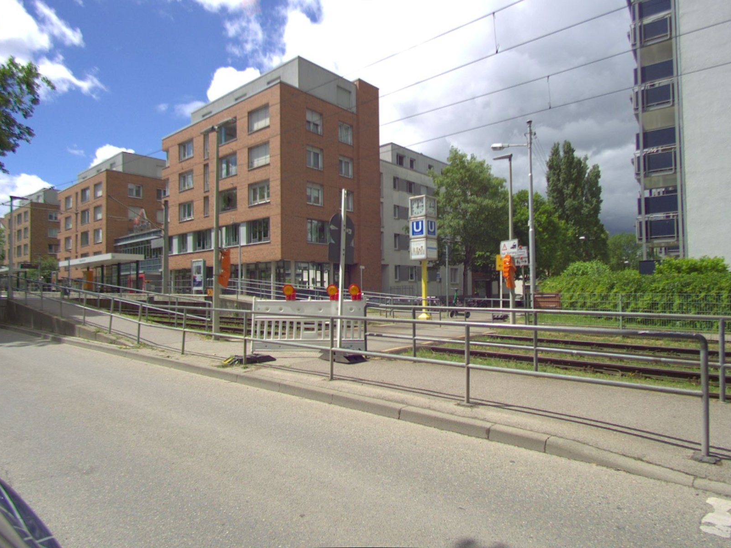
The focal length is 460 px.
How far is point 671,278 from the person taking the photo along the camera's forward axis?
1342cm

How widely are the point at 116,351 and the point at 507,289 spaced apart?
195 ft

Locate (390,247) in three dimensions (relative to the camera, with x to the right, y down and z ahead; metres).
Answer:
(2.45, -2.50, 43.93)

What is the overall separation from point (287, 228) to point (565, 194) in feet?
168

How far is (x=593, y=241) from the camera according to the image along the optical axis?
74728 millimetres

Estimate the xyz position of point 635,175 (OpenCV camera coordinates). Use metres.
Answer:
(11.68, -4.13, 19.60)

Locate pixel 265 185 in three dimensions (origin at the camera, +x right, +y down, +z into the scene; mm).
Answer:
(-7515, -6439, 34256)

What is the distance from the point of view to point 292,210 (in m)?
33.5

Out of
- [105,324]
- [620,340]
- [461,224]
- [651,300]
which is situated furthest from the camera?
[461,224]

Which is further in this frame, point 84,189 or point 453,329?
point 84,189

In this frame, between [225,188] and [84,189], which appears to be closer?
[225,188]

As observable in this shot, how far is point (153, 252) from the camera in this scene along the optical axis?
1911 inches

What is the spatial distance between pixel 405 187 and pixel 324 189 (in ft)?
41.3

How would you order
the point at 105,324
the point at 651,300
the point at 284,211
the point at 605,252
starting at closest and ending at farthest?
the point at 105,324 < the point at 651,300 < the point at 284,211 < the point at 605,252

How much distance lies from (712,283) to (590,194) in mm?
70106

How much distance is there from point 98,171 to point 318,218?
1676 inches

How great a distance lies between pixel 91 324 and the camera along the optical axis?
12.7m

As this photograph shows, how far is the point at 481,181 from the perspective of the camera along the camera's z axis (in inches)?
1476

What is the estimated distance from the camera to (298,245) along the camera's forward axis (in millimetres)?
33755

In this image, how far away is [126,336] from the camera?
1102 centimetres

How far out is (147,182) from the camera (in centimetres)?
5845

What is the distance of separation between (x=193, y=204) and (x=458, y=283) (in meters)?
30.0

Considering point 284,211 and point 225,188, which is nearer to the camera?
point 284,211
